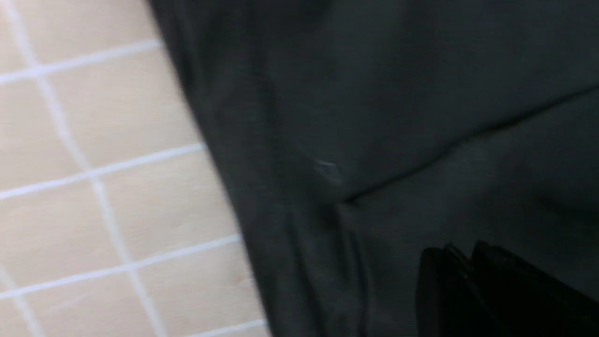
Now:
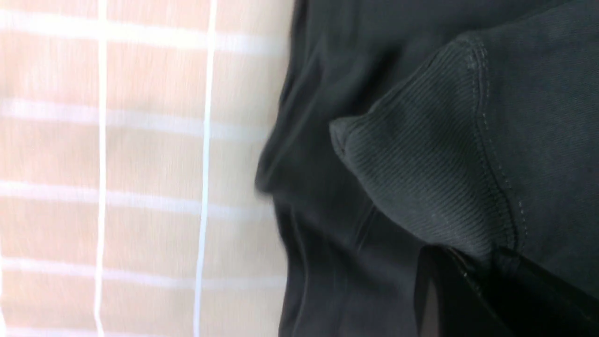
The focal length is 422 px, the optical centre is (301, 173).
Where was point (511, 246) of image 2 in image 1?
on the gripper
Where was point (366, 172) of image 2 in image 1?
moved
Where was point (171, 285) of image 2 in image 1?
[3, 84]
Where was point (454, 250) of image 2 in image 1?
on the gripper
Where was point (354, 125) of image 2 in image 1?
moved
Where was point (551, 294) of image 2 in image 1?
on the gripper
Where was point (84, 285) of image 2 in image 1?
out of view
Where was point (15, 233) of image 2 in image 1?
out of view
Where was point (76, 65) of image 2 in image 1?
out of view
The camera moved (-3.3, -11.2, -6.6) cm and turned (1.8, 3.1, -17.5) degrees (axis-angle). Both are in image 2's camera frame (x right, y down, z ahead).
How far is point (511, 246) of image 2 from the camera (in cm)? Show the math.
Match in image 1: it moves with the camera, so can't triangulate
Depth ≈ 10.8 cm
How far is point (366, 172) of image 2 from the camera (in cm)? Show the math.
Match in image 1: it moved, so can't triangulate
Depth ≈ 11.8 cm
